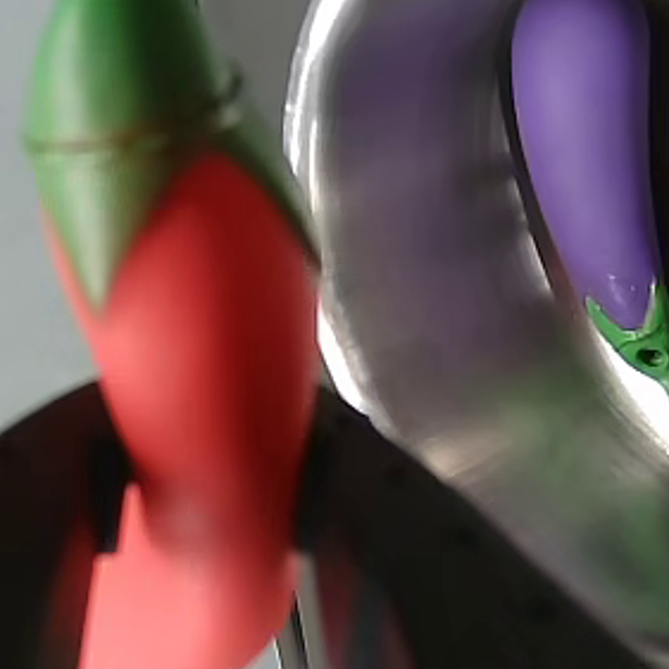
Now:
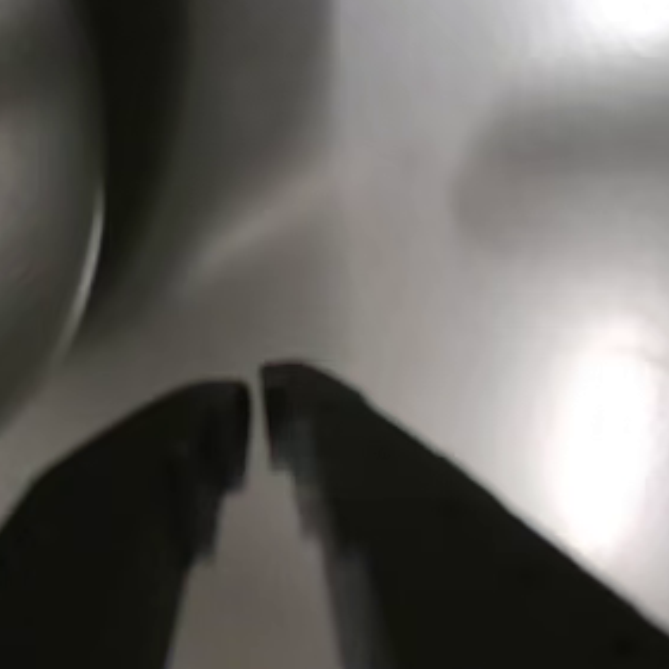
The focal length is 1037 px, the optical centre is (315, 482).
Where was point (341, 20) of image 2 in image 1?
out of view
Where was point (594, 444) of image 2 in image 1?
out of view
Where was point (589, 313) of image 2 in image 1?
out of view
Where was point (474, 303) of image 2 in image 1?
out of view
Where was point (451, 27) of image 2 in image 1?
out of view
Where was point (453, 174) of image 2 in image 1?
out of view
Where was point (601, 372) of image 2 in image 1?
out of view
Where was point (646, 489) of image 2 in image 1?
out of view
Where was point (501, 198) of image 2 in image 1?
out of view
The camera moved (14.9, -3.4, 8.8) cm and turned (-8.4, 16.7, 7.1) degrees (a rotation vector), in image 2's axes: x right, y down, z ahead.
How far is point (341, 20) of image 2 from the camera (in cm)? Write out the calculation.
Same point in image 1: out of view, so can't triangulate
Depth by eye ~ 13.5 cm
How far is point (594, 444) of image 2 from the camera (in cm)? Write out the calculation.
Same point in image 1: out of view, so can't triangulate
Depth by eye ~ 15.6 cm
